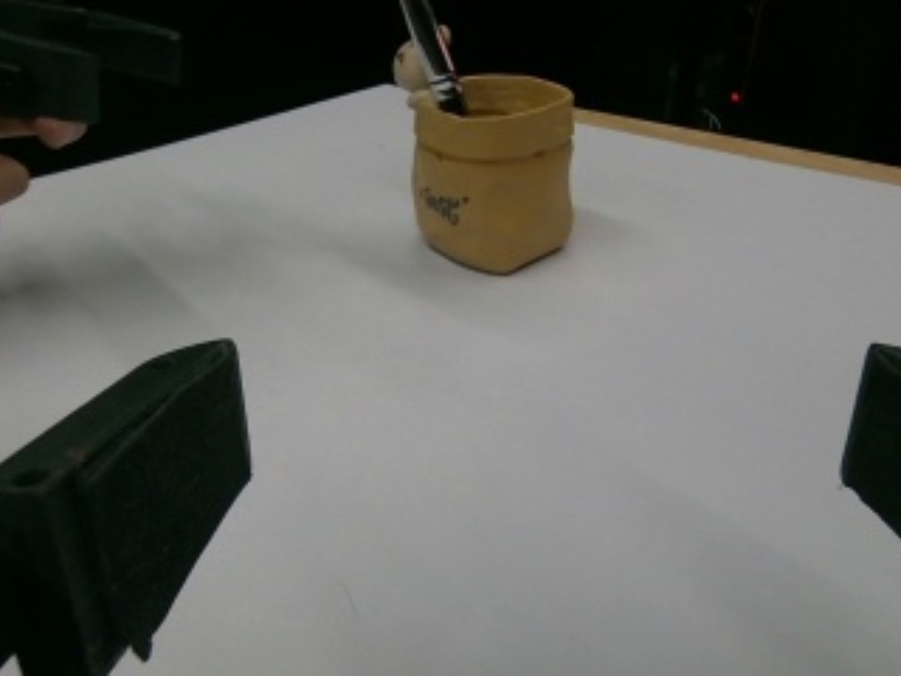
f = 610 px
Q1. How wide is the tan sack-shaped holder at column 494, row 173, so I know how far to open the claw, in mm? Number only.
A1. 76

Q2. If I'm looking through this camera, how far away is the tan sack-shaped holder at column 494, row 173, in mm? Number only.
A2. 272

